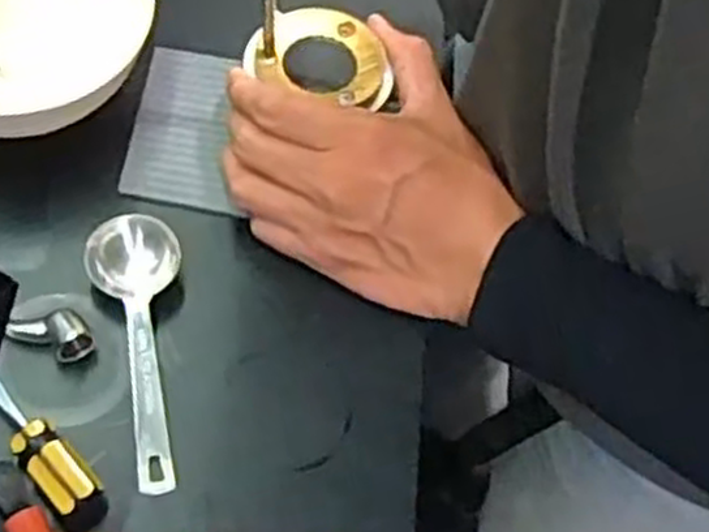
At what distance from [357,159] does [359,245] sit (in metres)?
0.04

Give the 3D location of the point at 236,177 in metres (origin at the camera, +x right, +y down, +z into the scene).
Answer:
(-0.057, -0.041, 0.457)

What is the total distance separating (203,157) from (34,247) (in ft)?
0.33

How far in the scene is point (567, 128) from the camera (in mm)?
369

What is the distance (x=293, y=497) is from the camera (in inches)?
16.13

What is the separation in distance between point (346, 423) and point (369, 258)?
78 mm

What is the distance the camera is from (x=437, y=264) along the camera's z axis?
0.45m

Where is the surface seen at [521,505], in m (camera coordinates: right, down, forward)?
(0.114, 0.166, 0.660)

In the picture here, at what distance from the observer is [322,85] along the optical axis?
532 millimetres

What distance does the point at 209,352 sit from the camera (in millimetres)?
438

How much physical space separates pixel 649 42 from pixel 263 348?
0.706ft

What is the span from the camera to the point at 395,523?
1.352 ft

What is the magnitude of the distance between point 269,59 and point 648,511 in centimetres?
32.6

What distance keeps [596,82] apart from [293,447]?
194mm

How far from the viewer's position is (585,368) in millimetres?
435

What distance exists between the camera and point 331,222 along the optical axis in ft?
1.46

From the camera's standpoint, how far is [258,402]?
16.94 inches

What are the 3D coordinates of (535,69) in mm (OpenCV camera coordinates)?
(63, -69, 368)
